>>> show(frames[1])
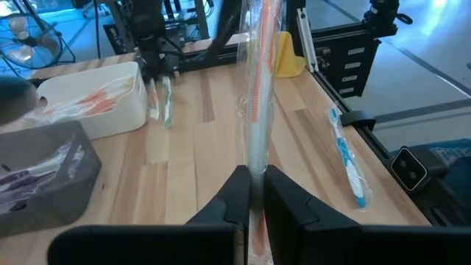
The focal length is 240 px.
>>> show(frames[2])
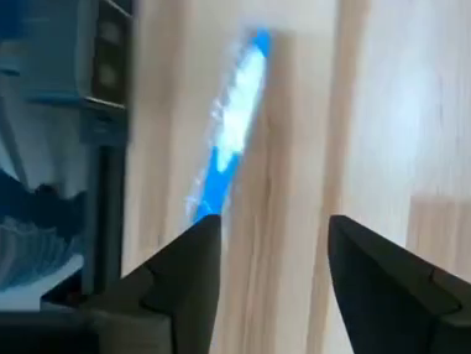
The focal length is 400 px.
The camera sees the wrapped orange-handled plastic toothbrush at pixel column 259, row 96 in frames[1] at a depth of 10.3 cm.
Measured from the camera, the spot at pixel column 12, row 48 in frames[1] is 259.2 cm away.
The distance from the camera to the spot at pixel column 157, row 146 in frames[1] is 42.5 cm.
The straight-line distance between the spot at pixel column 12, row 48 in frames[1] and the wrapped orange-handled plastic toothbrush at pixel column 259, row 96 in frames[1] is 362.9 cm.
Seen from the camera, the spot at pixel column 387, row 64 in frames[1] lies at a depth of 212.6 cm.
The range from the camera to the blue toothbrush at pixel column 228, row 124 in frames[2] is 19.0 cm.
